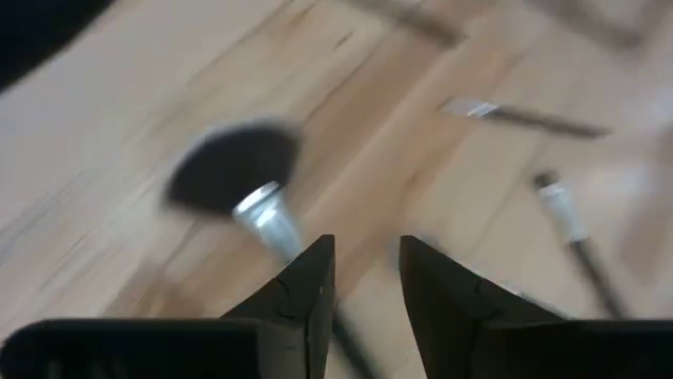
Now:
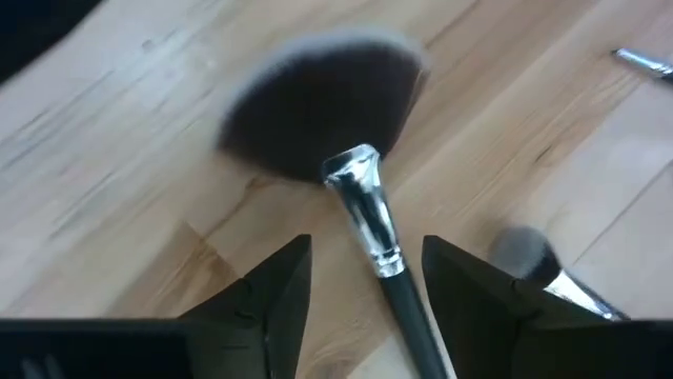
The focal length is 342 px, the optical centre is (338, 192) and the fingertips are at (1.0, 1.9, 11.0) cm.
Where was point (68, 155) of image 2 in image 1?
[58, 225]
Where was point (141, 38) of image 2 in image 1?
[108, 143]
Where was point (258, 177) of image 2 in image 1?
[193, 226]
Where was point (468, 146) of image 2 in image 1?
[350, 182]
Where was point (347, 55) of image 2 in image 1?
[245, 135]
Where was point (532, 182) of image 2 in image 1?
[410, 201]
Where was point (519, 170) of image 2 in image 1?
[397, 193]
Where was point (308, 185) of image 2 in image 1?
[229, 227]
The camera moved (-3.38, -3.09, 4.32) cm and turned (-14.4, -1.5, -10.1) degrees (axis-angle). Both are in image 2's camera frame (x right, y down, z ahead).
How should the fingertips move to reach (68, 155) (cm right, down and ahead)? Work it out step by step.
Match in image 1: (58, 225)
Lens distortion: small
Without the rotation = (58, 225) rotated by (14.4, 1.5, 10.1) degrees = (72, 90)
Parallax in y = 90 - 155 = -65 px
Pixels from centre = 90 - 192 = -102 px
Depth = (focal length · move down - pixels from centre · move ahead) / parallax = (342 · (-3.09) - (-102) · 4.32) / (-65) = (-1056.78 - (-440.64)) / (-65) = -616.14 / (-65) = 9.5 cm
Right of the camera = (x - centre x) · depth / focal length = (68 - 338) · 9.5 / 342 = -7.5 cm
Down from the camera = (y - centre y) · depth / focal length = (155 - 192) · 9.5 / 342 = -1.0 cm
Offset = (right, down, depth) - fingertips = (-7.5, -1.0, 9.5) - (1.0, 1.9, 11.0) = (-8.5, -2.9, -1.5) cm
If I closed now, would that point be between the fingertips? no
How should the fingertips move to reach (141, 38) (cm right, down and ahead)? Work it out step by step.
Match in image 1: (108, 143)
Lens distortion: small
Without the rotation = (108, 143) rotated by (14.4, 1.5, 10.1) degrees = (122, 9)
Parallax in y = 9 - 38 = -29 px
Pixels from centre = 9 - 192 = -183 px
Depth = (focal length · move down - pixels from centre · move ahead) / parallax = (342 · (-3.09) - (-183) · 4.32) / (-29) = (-1056.78 - (-790.56)) / (-29) = -266.22 / (-29) = 9.2 cm
Right of the camera = (x - centre x) · depth / focal length = (141 - 338) · 9.2 / 342 = -5.3 cm
Down from the camera = (y - centre y) · depth / focal length = (38 - 192) · 9.2 / 342 = -4.1 cm
Offset = (right, down, depth) - fingertips = (-5.3, -4.1, 9.2) - (1.0, 1.9, 11.0) = (-6.3, -6.0, -1.8) cm
If I closed now, would that point be between the fingertips? no
